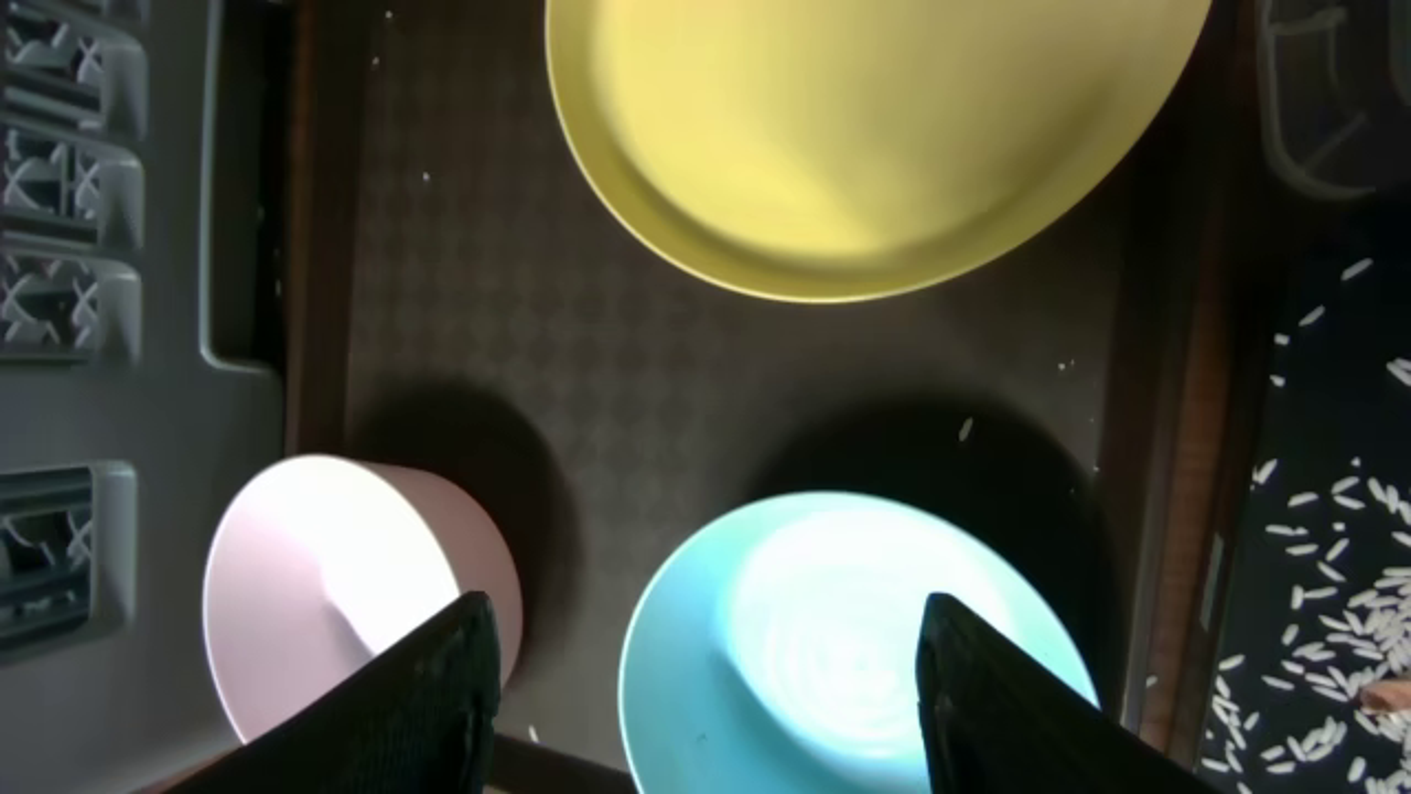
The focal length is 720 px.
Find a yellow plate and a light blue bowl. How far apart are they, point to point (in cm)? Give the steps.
Yellow plate: at (830, 144), depth ≈ 21.5 cm
Light blue bowl: at (746, 715), depth ≈ 22.5 cm
Offset in the image plane ≈ 17.9 cm
Depth offset = 22.5 − 21.5 = 1.0 cm
Distance = √(offset in the image plane² + depth offset²) = √(17.9² + 1.0²) = 17.9 cm
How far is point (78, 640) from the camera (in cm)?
24.5
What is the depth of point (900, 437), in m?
0.21
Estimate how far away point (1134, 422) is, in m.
0.19
